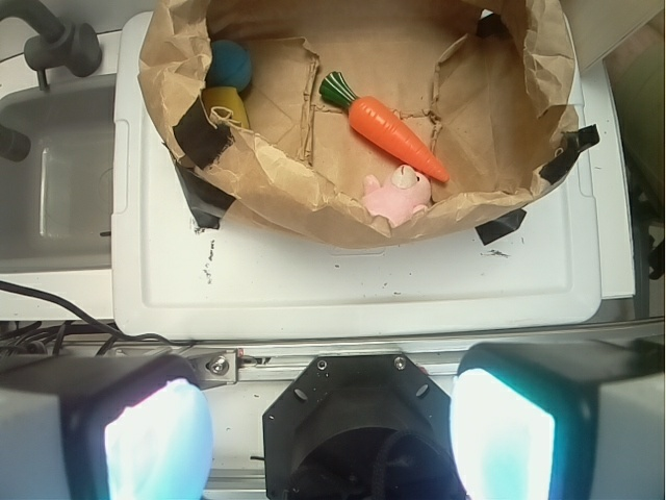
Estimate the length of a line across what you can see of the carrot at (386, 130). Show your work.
Real size ≈ 12.9 cm
Edge pixels: (323, 82), (448, 176)
Apparent size = √((448 - 323)² + (176 - 82)²) = 156 px
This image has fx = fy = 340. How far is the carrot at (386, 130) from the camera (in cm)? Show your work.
Depth = focal length × real size / apparent size = 340 × 12.9 / 156 = 28.1 cm
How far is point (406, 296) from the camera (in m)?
0.28
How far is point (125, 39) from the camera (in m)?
0.31
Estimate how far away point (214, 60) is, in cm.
26.0
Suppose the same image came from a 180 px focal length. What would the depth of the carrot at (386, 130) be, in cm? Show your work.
Depth = focal length × real size / apparent size = 180 × 12.9 / 156 = 14.9 cm
